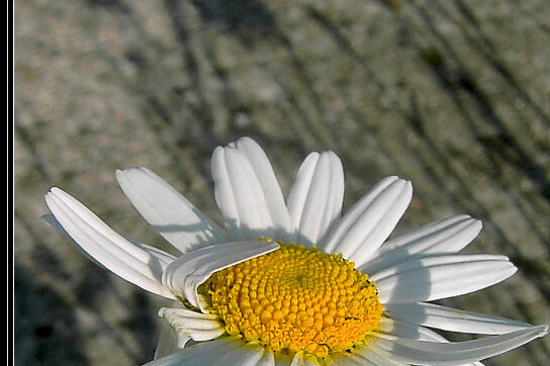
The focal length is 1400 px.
Checking: how far is the curled petal at (208, 266) from my camera right now?
Approximately 0.120 m.
How far apart, point to point, are the yellow disc floret at (296, 301) and the spot at pixel (351, 303)?
Approximately 0.006 m.
need distance the white daisy at (309, 319) to the curled petal at (208, 266)
Approximately 0.012 m.
